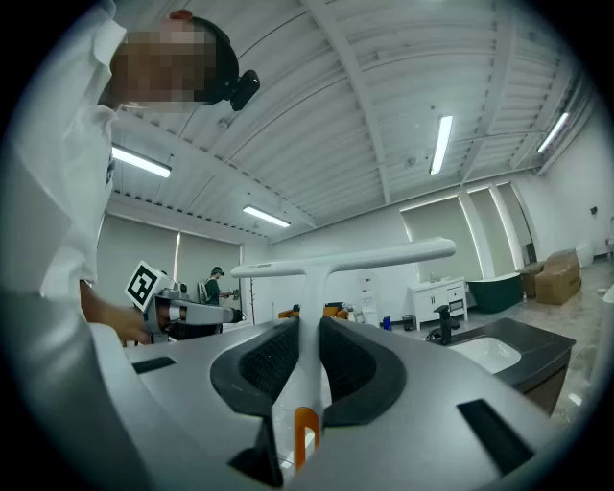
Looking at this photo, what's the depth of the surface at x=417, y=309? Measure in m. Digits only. 2.20
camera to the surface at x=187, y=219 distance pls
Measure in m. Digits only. 2.85
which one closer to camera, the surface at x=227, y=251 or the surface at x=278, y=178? surface at x=278, y=178
